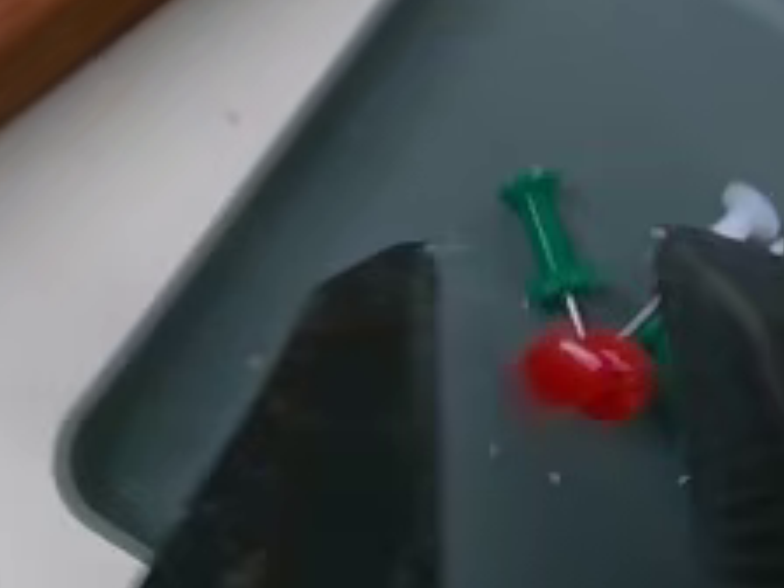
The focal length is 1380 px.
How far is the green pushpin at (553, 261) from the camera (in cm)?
14.0
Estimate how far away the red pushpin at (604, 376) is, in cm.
13.9
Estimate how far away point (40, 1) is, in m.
0.134
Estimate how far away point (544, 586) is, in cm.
13.0
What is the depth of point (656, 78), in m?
0.152
